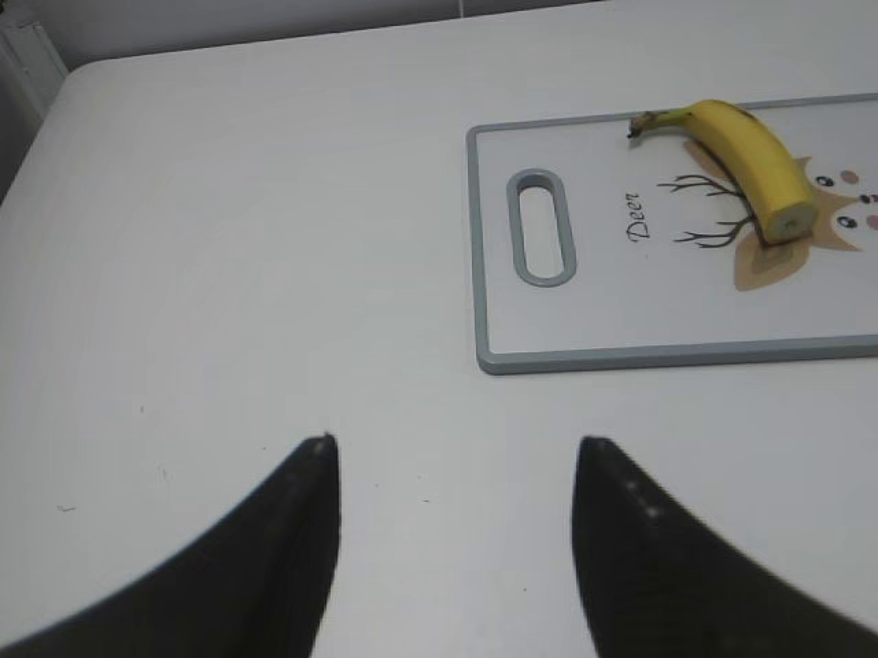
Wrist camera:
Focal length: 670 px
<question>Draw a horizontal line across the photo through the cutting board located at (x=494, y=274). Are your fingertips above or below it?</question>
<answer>In the photo, the fingertips are below the cutting board located at (x=494, y=274).</answer>
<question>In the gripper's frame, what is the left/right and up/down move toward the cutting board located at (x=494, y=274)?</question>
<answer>Move the gripper 30 mm to the right and 63 mm down.</answer>
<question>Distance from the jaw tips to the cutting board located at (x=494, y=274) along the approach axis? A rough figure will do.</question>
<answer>Roughly 315 mm.</answer>
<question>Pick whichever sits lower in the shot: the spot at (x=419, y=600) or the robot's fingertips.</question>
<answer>In the shot, the spot at (x=419, y=600) appears lower than the robot's fingertips.</answer>
